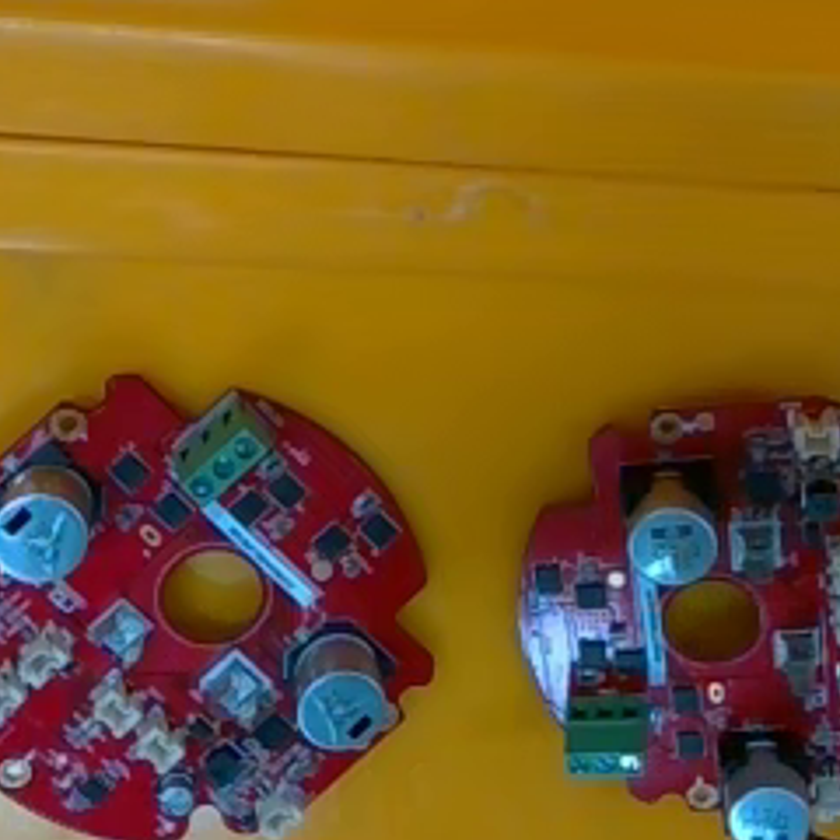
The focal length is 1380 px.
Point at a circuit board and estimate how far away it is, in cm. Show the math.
Pixel: (61, 663)
Edge pixels: (7, 453), (334, 780)
Size in pixels = √((334 - 7)² + (780 - 453)²) = 462 px
Actual size ≈ 9.0 cm
Distance from the camera = focal length · actual size / size in pixels = 1380 · 9.0 / 462 = 26.9 cm
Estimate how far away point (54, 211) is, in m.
0.173
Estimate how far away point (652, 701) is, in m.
0.272
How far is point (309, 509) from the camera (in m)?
0.255
